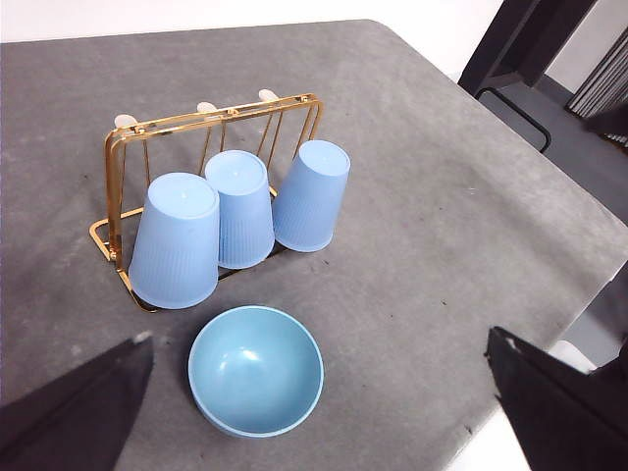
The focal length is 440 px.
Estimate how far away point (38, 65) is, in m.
0.64
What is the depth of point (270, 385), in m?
0.43
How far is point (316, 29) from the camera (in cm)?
100.0
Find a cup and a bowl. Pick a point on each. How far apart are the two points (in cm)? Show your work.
Cup: at (173, 270), depth ~ 38.6 cm
Bowl: at (256, 373), depth ~ 43.8 cm
Difference in the image plane ~ 12.3 cm
Depth difference = 43.8 - 38.6 = 5.2 cm
Straight-line distance = sqrt(difference in the image plane**2 + depth difference**2) = sqrt(12.3**2 + 5.2**2) = 13.4 cm
